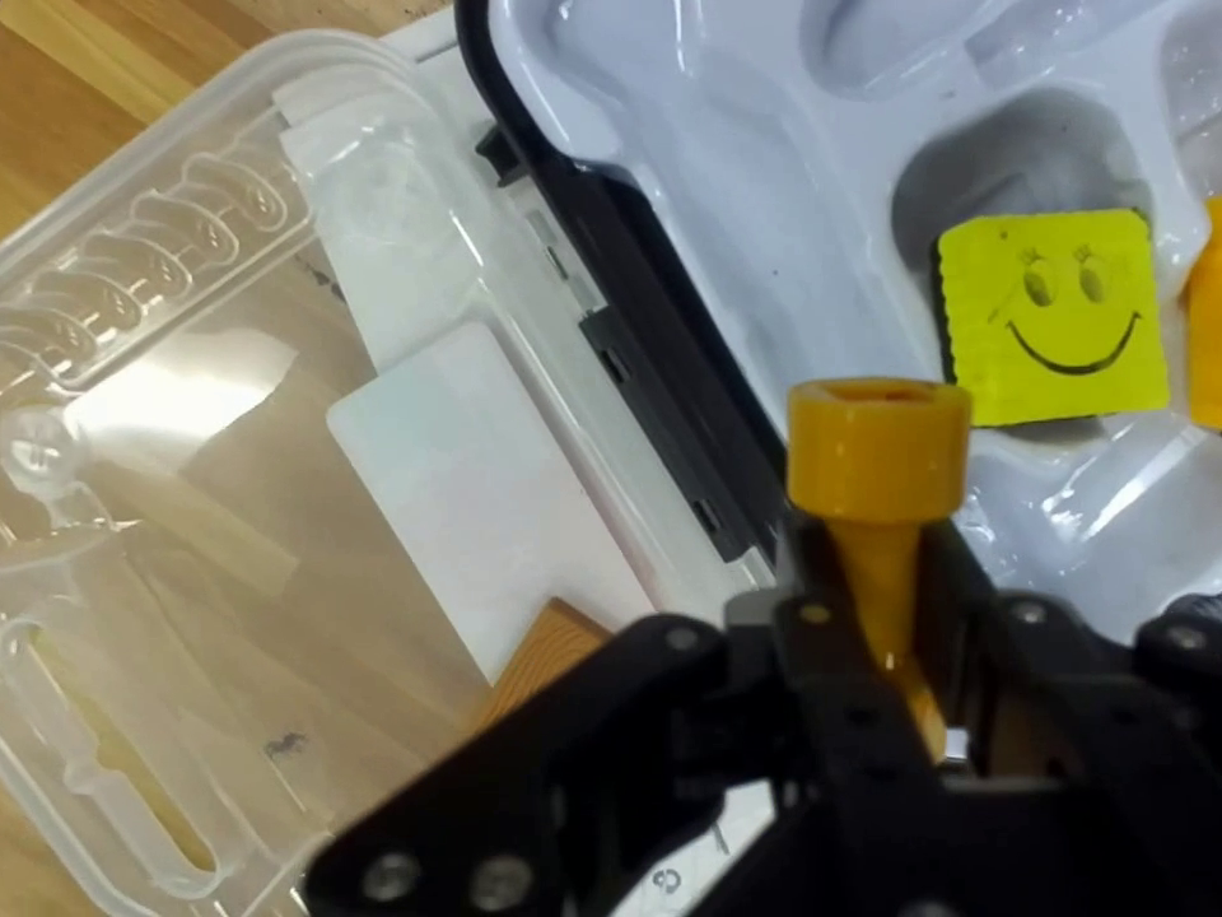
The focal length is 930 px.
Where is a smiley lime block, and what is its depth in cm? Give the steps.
Pixel: (1044, 275)
Endpoints: (948, 326), (1155, 304)
Apparent span = √((1155 - 948)² + (326 - 304)²) = 208 px
Physical span ≈ 5.1 cm
Depth = focal length · physical span / apparent span = 930 · 5.1 / 208 = 22.8 cm
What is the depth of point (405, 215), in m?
0.296
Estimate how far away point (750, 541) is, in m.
0.258
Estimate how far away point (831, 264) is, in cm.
24.7
